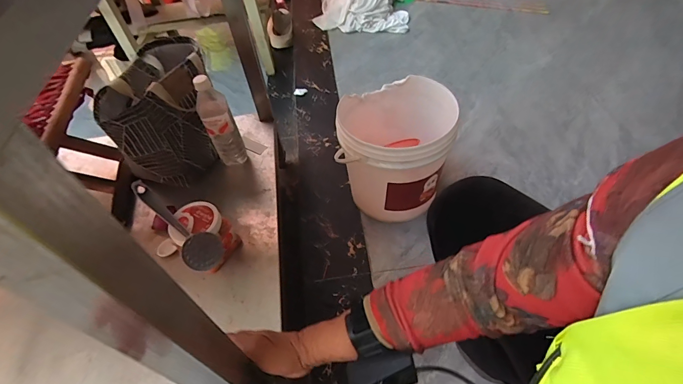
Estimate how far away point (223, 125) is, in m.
0.78
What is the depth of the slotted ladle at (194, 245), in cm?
64.8
